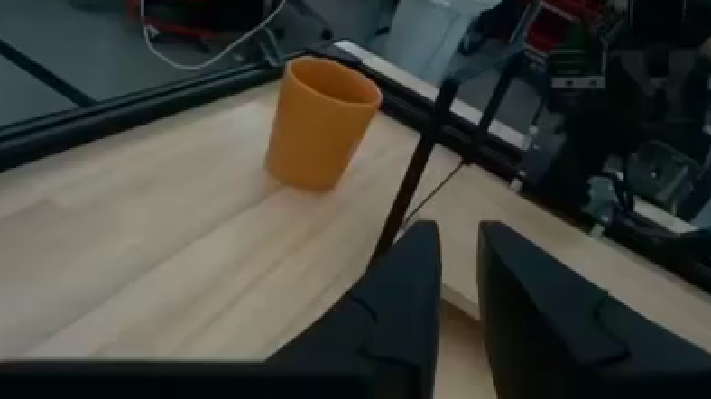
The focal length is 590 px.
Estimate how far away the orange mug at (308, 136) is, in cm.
55.4
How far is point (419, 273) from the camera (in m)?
0.081
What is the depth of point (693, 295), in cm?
63.6
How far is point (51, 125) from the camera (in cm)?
44.8
